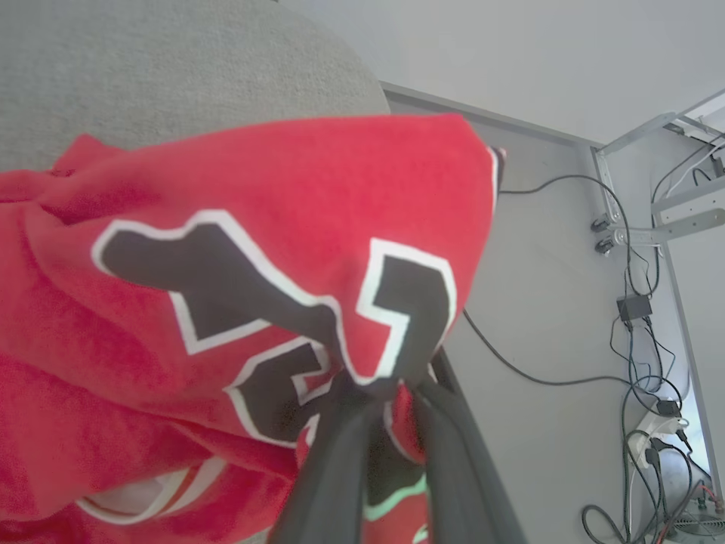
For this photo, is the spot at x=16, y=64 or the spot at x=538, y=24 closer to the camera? The spot at x=16, y=64
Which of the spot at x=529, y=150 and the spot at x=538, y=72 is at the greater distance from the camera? The spot at x=529, y=150
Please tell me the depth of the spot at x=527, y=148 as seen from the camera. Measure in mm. 858 millimeters
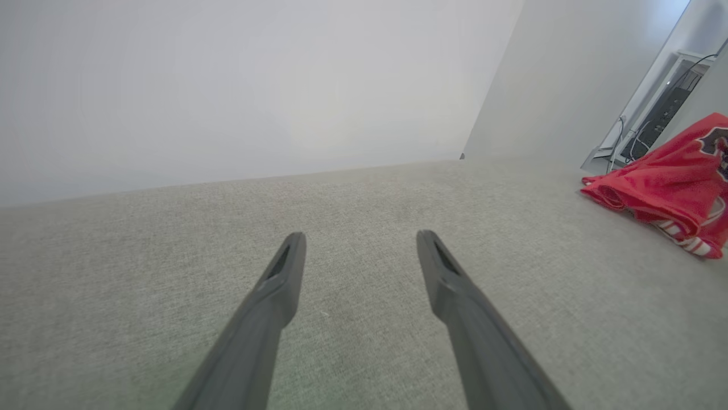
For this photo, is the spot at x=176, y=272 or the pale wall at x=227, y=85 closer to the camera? The spot at x=176, y=272
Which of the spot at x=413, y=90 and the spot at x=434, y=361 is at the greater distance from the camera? The spot at x=413, y=90
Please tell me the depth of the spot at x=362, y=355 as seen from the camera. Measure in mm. 150 millimeters
